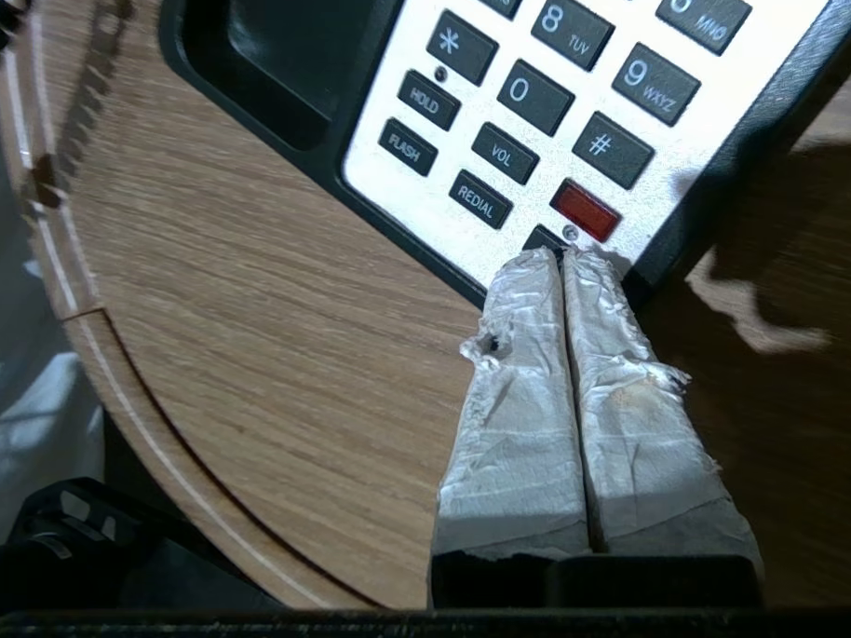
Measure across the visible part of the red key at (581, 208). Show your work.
Actual size ≈ 1.4 cm
Edge pixels: (557, 191), (612, 230)
Size in the image = sqrt((612 - 557)^2 + (230 - 191)^2) = 67 px
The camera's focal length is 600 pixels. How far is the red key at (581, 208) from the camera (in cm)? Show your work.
Depth = focal length * actual size / size in the image = 600 * 1.4 / 67 = 12.5 cm
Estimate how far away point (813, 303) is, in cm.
14.3
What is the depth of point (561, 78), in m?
0.11
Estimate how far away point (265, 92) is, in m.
0.15
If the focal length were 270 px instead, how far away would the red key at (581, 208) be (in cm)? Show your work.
Depth = focal length * actual size / size in the image = 270 * 1.4 / 67 = 5.6 cm
